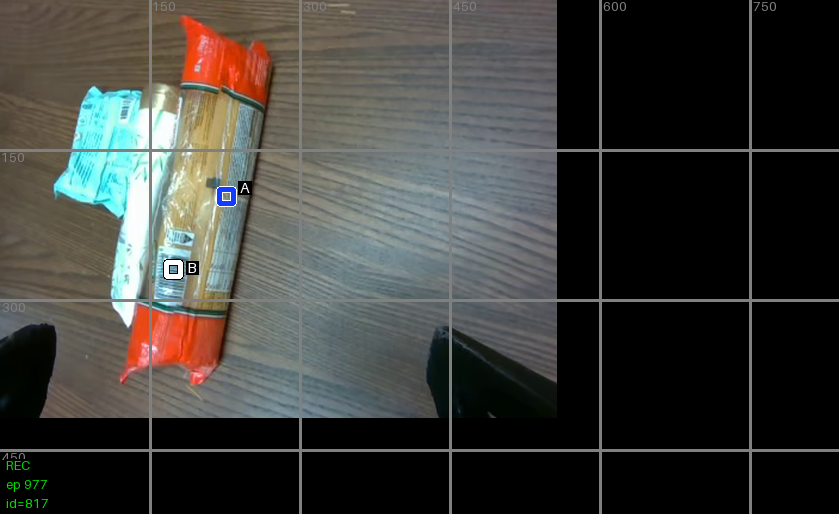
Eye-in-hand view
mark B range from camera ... 29.9cm
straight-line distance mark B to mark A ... 7.3cm
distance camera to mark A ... 32.0cm
